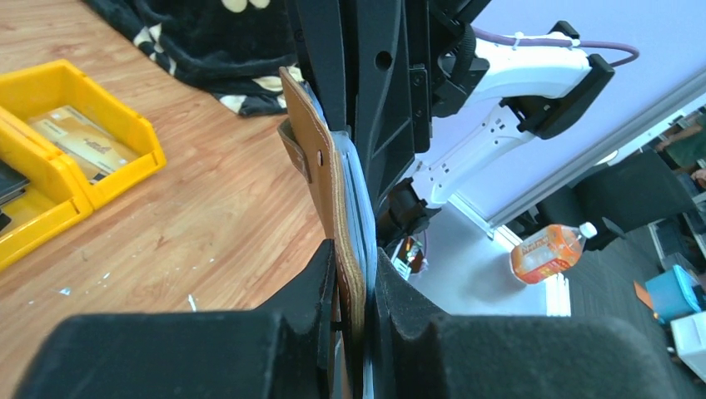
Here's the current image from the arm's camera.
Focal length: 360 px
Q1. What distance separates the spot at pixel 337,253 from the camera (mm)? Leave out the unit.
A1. 111

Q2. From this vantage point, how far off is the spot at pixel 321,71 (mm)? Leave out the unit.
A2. 168

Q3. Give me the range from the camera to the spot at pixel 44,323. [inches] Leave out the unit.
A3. 14.8

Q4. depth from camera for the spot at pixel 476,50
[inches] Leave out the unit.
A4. 13.0

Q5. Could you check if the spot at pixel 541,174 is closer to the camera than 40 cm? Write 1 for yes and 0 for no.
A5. 0

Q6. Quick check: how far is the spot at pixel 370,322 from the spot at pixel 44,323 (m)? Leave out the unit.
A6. 0.442

